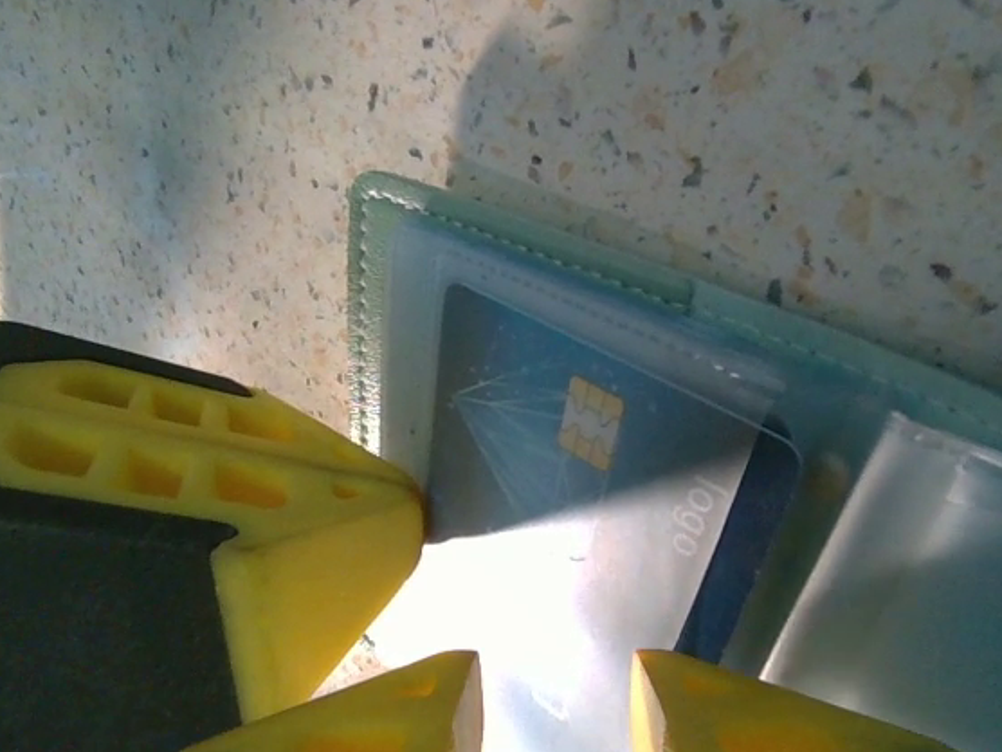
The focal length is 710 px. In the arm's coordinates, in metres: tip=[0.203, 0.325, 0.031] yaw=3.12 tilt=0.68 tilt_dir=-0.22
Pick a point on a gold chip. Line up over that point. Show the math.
Gold chip: at (590, 417)
Going straight down, the gripper lands at: (617, 632)
Offset right in the image ≈ -0.006 m
Offset up in the image ≈ 0.032 m
Image right, in the arm's axes = (cos(yaw), sin(yaw)) = (cos(3.12), sin(3.12)) = (-1.000, 0.022)
Image up, in the arm's axes = (-sin(yaw), cos(yaw)) = (-0.022, -1.000)
Move = offset right × image right + offset up × image up = -0.006 × (-1.000, 0.022) + 0.032 × (-0.022, -1.000) = (0.005, -0.032) m
Goal = tip + move = (0.203, 0.325) + (0.005, -0.032) = (0.208, 0.293) m
Distance to move = √(0.005² + (-0.032)²) = 0.032 m
Lined up before the move (within 0.02 m)? 0.032 ≥ 0.02, so no
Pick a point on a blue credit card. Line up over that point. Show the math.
Blue credit card: at (543, 480)
Going straight down, the gripper lands at: (617, 632)
Offset right in the image ≈ -0.014 m
Offset up in the image ≈ 0.020 m
Image right, in the arm's axes = (cos(yaw), sin(yaw)) = (cos(3.12), sin(3.12)) = (-1.000, 0.022)
Image up, in the arm's axes = (-sin(yaw), cos(yaw)) = (-0.022, -1.000)
Move = offset right × image right + offset up × image up = -0.014 × (-1.000, 0.022) + 0.020 × (-0.022, -1.000) = (0.014, -0.020) m
Goal = tip + move = (0.203, 0.325) + (0.014, -0.020) = (0.217, 0.305) m
Distance to move = √(0.014² + (-0.020)²) = 0.024 m
Lined up before the move (within 0.02 m)? 0.024 ≥ 0.02, so no
